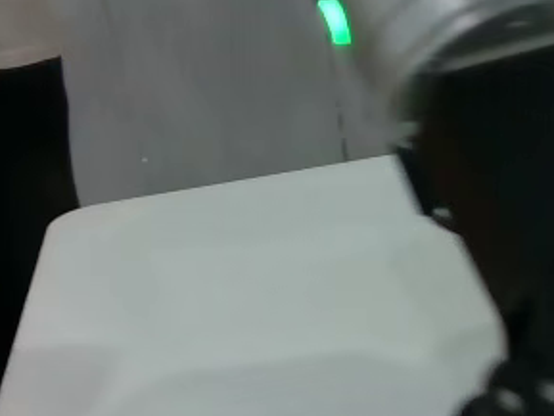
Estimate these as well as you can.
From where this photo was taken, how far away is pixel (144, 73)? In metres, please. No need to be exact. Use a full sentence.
The depth of pixel (144, 73) is 2.02 metres.
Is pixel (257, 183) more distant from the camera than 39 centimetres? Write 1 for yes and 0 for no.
1
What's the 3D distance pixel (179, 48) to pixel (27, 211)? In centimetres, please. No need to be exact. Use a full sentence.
From pixel (179, 48) to pixel (27, 211) it is 67 centimetres.
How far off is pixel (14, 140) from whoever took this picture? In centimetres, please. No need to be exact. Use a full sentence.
In this image, the depth of pixel (14, 140) is roughly 137 centimetres.
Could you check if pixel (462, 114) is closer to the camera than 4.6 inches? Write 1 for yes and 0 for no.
0
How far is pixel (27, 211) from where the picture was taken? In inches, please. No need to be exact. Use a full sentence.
In this image, the depth of pixel (27, 211) is roughly 55 inches.
